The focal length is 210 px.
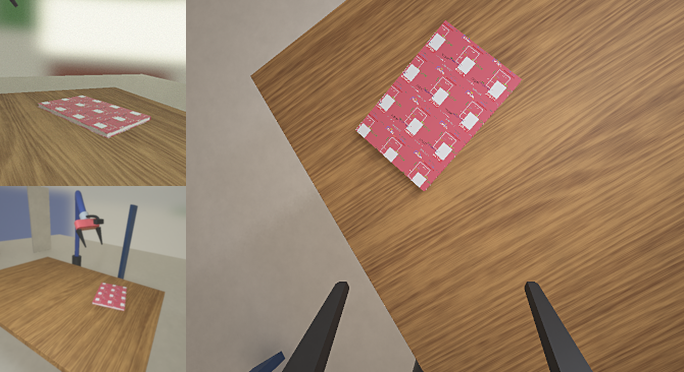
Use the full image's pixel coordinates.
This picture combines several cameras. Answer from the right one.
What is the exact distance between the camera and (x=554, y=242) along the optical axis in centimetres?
33.1

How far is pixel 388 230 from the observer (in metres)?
0.365

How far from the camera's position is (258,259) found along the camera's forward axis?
1162 mm

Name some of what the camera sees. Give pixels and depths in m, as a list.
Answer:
- book (437,105): 0.349 m

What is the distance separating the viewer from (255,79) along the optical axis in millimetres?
403

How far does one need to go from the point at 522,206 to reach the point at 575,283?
0.456 ft

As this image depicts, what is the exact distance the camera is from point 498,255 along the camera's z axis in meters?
0.341

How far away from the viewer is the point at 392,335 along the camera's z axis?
1060mm

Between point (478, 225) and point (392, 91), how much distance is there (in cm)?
26.4

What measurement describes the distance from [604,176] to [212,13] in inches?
79.34

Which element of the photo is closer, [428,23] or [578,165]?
[578,165]

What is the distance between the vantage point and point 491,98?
33.8 cm

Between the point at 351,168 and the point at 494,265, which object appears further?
the point at 351,168

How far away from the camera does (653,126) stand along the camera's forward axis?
0.316m

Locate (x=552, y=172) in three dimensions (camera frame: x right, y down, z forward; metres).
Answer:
(0.183, -0.021, 0.333)

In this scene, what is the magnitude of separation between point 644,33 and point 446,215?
405mm

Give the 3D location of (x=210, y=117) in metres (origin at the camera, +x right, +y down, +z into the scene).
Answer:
(-1.274, -0.390, 1.216)
